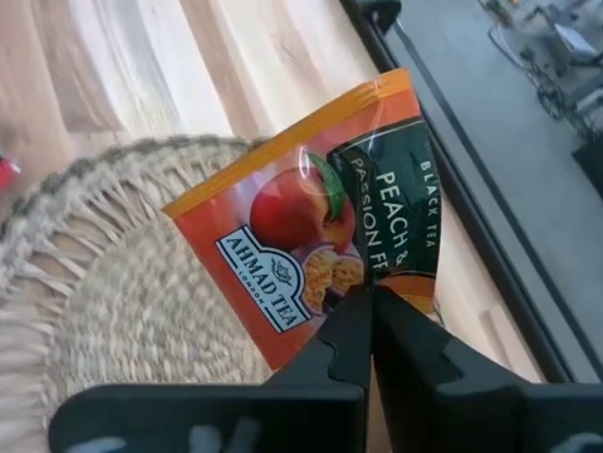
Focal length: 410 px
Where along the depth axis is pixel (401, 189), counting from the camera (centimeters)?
10.2 cm

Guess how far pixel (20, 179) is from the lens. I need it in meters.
0.295 m

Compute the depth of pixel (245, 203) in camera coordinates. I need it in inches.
4.4 in

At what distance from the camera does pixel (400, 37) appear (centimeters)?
216.5 cm

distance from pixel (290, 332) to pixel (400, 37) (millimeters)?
2361 mm

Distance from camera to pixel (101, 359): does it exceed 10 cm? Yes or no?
Yes

